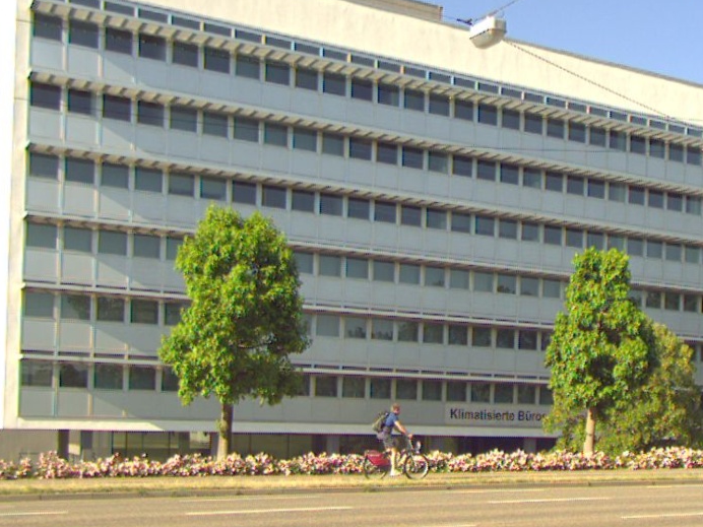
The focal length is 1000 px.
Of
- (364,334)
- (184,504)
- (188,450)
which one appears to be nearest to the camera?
(184,504)

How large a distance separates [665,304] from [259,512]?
60698 millimetres

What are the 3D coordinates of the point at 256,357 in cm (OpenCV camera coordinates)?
(-255, 244, 2687)

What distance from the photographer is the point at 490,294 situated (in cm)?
6418

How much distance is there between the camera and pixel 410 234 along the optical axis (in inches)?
2437

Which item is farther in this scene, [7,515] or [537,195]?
[537,195]

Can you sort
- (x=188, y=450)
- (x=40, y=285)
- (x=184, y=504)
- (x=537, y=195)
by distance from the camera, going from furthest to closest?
(x=537, y=195), (x=40, y=285), (x=188, y=450), (x=184, y=504)

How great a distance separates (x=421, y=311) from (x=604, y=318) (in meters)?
29.5

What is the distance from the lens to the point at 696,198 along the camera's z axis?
2885 inches

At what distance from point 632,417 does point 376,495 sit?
32383 mm

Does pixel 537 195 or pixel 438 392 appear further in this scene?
pixel 537 195

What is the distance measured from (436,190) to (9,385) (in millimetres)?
27687

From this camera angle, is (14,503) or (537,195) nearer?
(14,503)

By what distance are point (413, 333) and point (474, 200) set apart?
8.77 meters

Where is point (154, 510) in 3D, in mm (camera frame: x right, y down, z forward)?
(-3026, 3634, 15144)

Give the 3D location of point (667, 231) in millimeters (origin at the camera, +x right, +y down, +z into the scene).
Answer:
(22220, -2127, 70470)

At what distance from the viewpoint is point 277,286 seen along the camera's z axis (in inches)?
1057

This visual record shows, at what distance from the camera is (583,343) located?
30496 millimetres

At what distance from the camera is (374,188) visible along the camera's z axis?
2363 inches

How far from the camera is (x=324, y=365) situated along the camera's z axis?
56.7m

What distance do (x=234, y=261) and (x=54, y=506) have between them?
1147 centimetres

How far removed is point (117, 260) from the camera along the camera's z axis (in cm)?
5348

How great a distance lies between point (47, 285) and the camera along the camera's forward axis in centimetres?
5166
